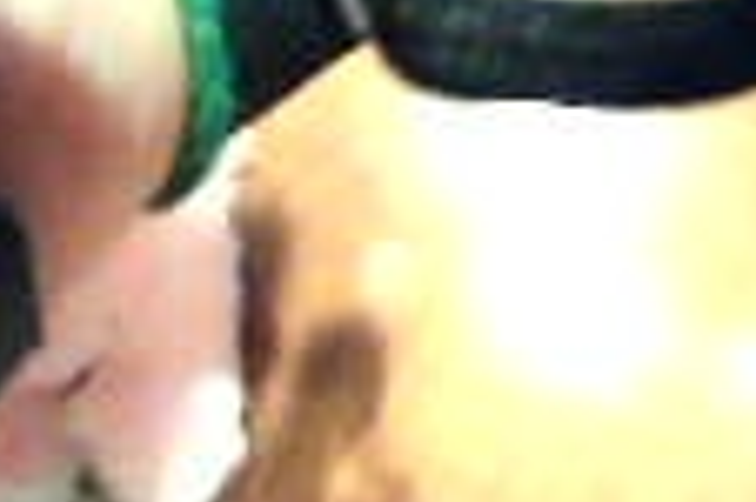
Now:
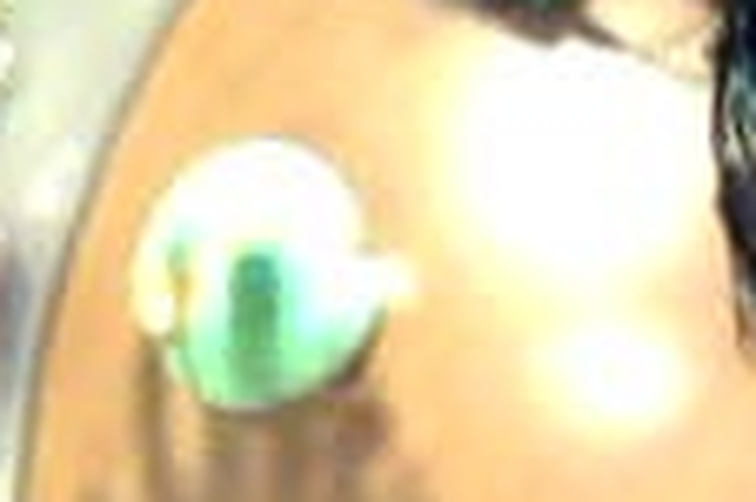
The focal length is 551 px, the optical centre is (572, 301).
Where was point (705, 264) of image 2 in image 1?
out of view
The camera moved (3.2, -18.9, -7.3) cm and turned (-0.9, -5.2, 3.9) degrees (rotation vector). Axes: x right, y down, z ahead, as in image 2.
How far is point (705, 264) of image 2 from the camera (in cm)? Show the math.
Same point in image 1: out of view, so can't triangulate
Depth ≈ 24.1 cm
